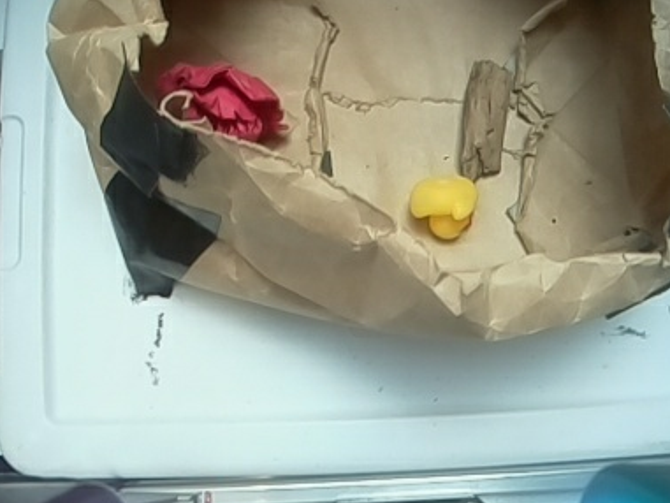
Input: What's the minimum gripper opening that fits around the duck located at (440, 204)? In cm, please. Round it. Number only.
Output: 3
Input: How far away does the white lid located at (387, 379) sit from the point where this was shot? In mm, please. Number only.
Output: 296
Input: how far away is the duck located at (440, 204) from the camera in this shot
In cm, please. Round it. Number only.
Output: 28
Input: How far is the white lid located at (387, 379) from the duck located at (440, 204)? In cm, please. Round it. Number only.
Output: 9
